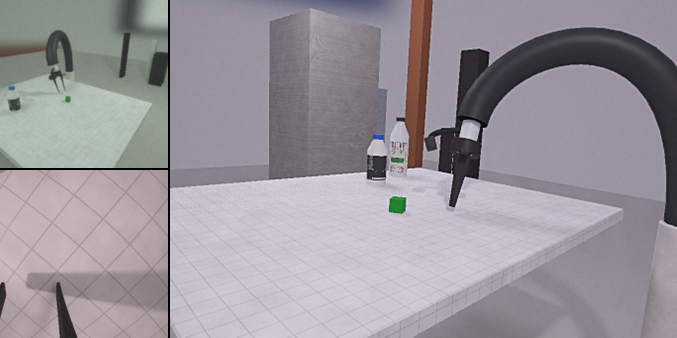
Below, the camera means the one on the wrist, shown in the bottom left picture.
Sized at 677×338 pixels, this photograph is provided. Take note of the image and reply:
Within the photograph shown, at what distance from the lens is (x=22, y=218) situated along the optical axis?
0.12 metres

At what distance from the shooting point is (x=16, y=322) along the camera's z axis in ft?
0.48

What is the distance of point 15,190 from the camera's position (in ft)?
0.40

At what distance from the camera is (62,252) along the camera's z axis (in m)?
0.13

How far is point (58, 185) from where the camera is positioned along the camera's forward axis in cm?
11.9

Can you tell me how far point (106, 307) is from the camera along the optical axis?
0.447 feet

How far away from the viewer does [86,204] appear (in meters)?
0.12

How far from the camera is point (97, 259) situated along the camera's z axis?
5.08 inches

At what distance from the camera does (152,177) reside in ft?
0.38
